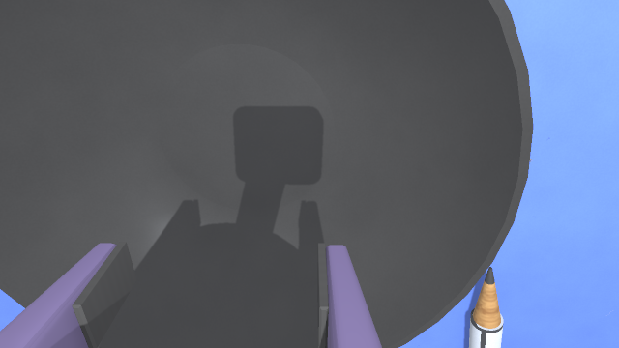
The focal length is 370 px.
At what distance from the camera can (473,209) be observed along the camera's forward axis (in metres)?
0.14

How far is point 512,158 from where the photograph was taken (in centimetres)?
11.5

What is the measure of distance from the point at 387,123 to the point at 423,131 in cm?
1.6

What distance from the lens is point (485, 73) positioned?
11.2cm

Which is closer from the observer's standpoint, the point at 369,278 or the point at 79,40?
the point at 79,40

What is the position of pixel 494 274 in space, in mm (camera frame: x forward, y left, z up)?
(209, -105, -57)

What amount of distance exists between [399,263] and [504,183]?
61mm

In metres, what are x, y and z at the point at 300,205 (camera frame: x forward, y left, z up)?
(0.184, 0.005, -0.016)

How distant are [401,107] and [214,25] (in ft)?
0.27

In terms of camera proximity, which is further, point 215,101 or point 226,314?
point 226,314

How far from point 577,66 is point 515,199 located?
79mm

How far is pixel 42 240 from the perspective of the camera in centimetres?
15.3

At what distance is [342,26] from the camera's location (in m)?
0.14

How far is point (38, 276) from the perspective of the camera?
150 millimetres

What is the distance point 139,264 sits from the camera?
17.7 cm

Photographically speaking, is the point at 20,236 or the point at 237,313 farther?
the point at 237,313

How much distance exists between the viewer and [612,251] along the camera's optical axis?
200 millimetres
